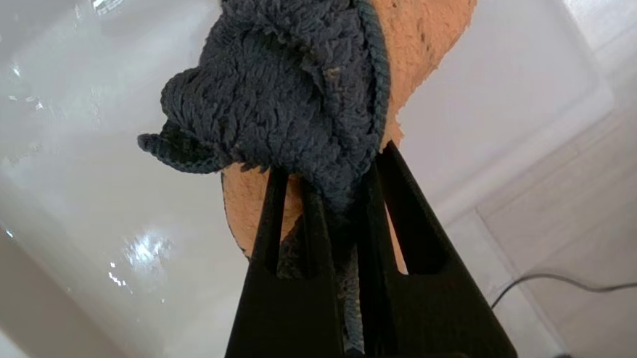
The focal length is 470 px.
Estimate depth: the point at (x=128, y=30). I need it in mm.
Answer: ~284 millimeters
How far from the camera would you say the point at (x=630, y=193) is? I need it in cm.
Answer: ~121.8 centimeters
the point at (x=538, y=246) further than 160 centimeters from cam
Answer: no
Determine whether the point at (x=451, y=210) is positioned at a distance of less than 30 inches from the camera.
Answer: yes
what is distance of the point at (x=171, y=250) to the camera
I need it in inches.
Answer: ~12.9 inches
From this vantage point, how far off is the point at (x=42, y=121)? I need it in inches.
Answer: ~11.7 inches
